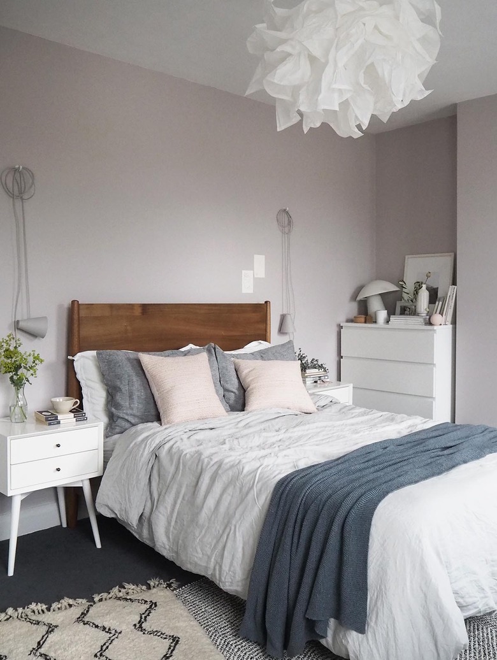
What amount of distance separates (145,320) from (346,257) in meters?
2.14

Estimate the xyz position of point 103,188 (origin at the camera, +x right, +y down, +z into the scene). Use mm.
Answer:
(-890, -866, 3535)

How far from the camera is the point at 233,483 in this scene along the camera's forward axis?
2363mm

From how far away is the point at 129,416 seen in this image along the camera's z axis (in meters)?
3.20

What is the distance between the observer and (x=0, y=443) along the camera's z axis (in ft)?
9.15

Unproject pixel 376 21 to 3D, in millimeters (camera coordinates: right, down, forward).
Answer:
(411, -987, 1846)

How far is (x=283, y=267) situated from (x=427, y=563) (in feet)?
9.90

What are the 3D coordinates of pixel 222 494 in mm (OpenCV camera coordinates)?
(-107, 678, 2379)

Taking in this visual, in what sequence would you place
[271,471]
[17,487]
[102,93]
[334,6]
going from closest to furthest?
1. [334,6]
2. [271,471]
3. [17,487]
4. [102,93]

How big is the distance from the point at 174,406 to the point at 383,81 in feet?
6.32

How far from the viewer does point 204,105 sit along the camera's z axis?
4.02 meters

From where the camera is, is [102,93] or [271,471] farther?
[102,93]

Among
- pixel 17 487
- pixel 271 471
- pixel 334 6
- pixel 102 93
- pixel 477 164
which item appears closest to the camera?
pixel 334 6

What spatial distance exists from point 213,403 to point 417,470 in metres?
1.32

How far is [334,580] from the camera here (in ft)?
6.29

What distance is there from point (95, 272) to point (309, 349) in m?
1.98

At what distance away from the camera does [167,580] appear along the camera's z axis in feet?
8.81

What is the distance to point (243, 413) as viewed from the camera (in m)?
3.35

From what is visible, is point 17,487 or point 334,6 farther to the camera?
point 17,487

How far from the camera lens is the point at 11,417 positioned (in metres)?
3.01

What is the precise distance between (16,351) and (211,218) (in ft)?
5.57

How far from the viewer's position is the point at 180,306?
3807mm

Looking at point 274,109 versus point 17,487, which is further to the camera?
point 274,109
